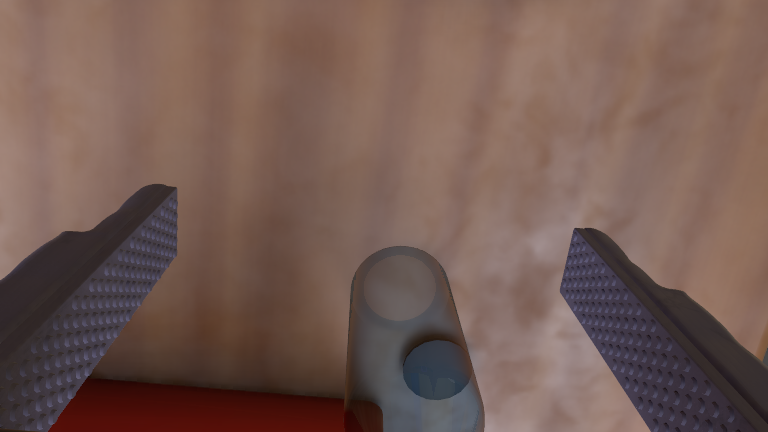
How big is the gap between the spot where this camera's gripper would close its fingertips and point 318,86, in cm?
16.0

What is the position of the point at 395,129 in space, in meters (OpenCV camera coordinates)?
(0.006, -0.049, 0.353)

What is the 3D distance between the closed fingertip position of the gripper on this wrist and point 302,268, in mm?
179

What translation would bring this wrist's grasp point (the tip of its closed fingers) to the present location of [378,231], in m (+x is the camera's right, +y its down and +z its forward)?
(0.000, 0.001, 0.165)

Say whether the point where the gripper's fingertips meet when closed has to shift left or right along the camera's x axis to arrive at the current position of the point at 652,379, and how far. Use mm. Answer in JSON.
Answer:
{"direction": "right", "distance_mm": 66}

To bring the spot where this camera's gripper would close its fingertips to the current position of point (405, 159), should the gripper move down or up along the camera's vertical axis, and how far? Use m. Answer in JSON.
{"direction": "up", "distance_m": 0.040}

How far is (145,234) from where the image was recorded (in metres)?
0.170

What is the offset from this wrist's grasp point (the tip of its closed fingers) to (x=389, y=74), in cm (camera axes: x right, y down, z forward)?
(0.6, -8.5, 13.4)

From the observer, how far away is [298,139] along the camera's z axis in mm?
353

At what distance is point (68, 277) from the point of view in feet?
0.438

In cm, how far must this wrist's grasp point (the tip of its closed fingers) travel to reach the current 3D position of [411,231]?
16.6

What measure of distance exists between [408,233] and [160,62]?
0.167 metres

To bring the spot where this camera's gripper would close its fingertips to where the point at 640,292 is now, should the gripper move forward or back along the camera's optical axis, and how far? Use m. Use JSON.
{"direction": "back", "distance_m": 0.046}

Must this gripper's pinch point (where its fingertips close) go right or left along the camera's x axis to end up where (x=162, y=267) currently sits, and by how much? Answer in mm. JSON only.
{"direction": "left", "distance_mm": 65}

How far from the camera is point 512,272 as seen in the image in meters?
0.384

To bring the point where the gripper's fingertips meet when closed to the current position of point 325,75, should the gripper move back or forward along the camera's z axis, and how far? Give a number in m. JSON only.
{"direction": "forward", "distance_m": 0.134}

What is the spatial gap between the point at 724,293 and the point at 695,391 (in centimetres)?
30.1

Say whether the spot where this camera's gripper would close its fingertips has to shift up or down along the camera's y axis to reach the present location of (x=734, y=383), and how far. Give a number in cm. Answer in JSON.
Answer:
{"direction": "down", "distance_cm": 2.5}

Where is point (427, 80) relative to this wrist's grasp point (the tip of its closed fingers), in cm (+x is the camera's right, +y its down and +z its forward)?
(2.7, -8.2, 13.6)
